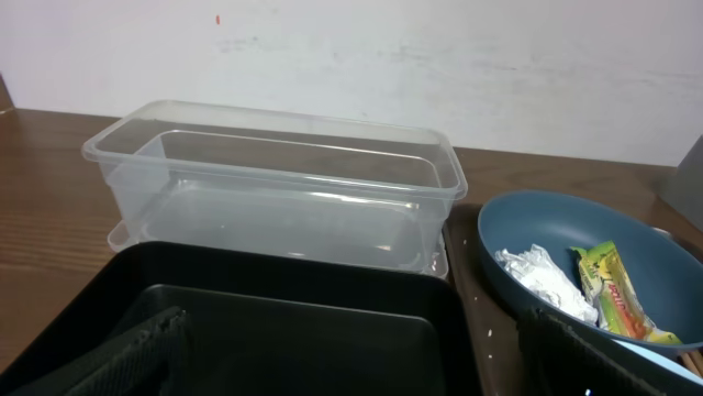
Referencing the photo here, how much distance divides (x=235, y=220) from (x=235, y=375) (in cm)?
12.9

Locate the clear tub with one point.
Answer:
(287, 187)

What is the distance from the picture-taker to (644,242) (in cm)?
35.5

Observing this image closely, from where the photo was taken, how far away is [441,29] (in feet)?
1.709

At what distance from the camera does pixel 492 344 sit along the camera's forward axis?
0.285 metres

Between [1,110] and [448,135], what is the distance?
0.726 metres

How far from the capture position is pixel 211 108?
38.3 centimetres

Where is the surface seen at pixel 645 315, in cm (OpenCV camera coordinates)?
(24.8, 9.9, 30.1)

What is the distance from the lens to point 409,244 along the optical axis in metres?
0.323

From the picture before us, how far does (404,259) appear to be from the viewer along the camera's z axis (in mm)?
337

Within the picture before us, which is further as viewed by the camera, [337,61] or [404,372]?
[337,61]

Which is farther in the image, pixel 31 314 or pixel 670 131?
pixel 670 131

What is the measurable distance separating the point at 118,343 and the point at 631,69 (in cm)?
71.4

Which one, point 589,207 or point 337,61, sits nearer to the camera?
point 589,207

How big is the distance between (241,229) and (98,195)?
209 mm

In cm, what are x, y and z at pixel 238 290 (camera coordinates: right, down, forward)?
(-9.8, 7.8, 30.3)

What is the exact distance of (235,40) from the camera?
529mm

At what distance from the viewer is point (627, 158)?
2.054 feet
